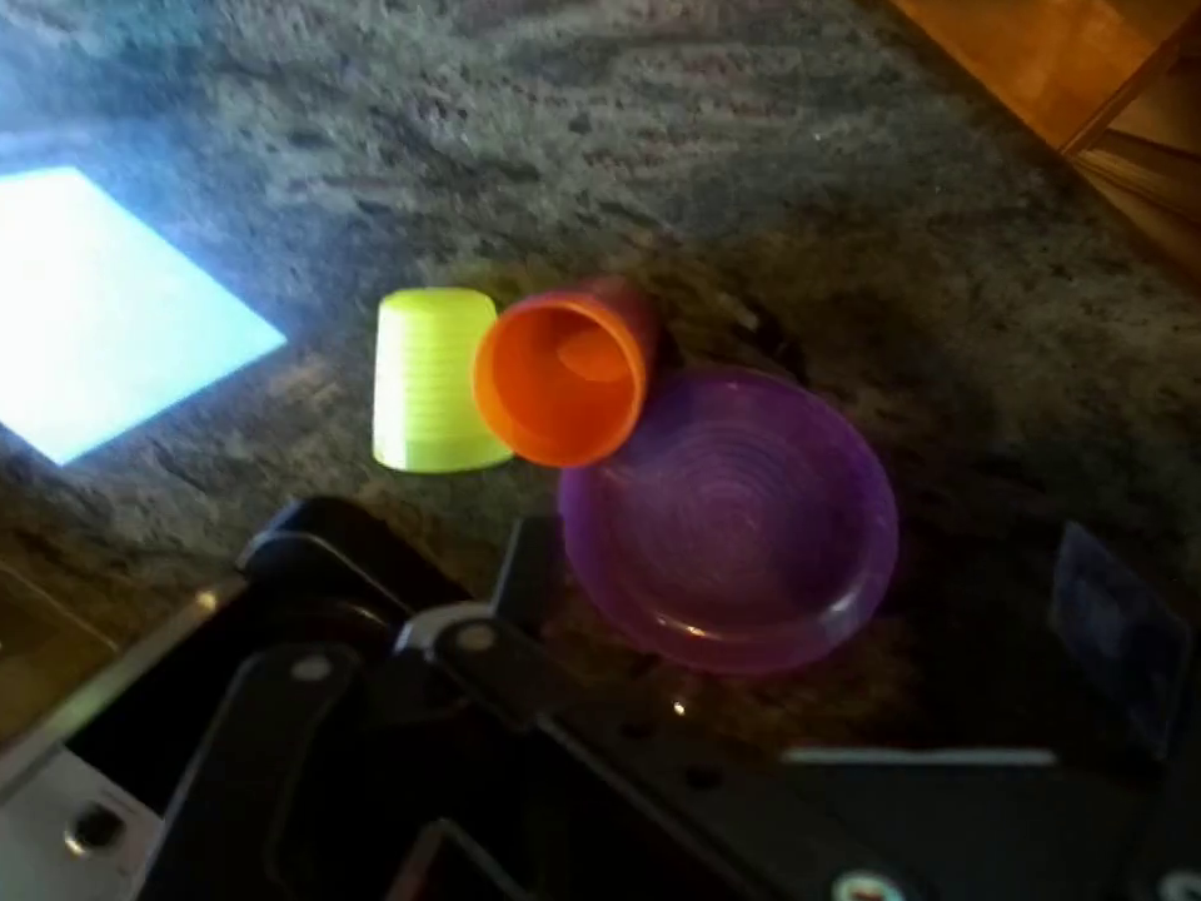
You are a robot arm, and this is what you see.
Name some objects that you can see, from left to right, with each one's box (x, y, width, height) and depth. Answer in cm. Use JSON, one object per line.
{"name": "yellow cup", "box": [373, 288, 139, 185], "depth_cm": 47.3}
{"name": "orange cup", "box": [473, 277, 185, 191], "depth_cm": 47.7}
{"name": "purple plate", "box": [559, 369, 339, 305], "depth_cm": 51.5}

